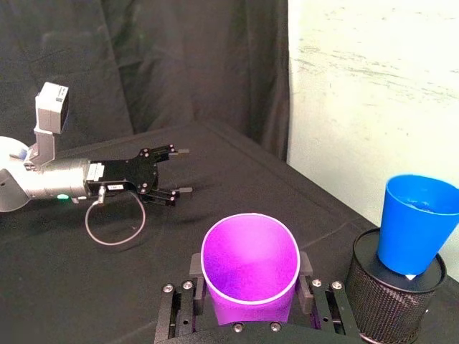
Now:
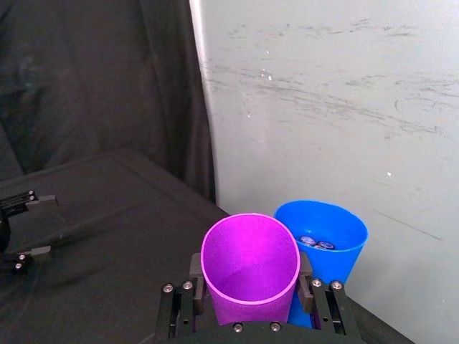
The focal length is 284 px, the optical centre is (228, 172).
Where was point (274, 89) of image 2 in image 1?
[366, 72]
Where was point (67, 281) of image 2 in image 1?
[188, 219]
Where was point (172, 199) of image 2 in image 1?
[264, 166]
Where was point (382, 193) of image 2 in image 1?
out of view
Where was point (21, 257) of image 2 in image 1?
[173, 193]
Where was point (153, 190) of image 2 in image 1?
[246, 158]
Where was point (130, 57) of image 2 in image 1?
[228, 35]
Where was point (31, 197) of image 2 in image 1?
[172, 149]
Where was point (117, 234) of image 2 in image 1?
[221, 190]
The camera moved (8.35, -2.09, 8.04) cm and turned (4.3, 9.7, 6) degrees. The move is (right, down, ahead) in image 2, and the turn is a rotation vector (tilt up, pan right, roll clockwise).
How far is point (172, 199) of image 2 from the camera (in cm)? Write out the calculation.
Match in image 1: (264, 166)
Lens distortion: small
Without the rotation = (264, 166) rotated by (-4.3, -9.7, -6) degrees = (216, 186)
Shift in x = 216 - 172 = 44 px
Pixels from centre = 216 - 228 = -12 px
Depth = (focal length · move right - pixels from centre · move ahead) / shift = (284 · 8.35 - (-12) · 8.04) / 44 = (2371.4 - (-96.48)) / 44 = 2467.88 / 44 = 56.1 cm
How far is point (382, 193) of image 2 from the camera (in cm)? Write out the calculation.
Match in image 1: out of view, so can't triangulate
Depth by eye ≈ 54.3 cm
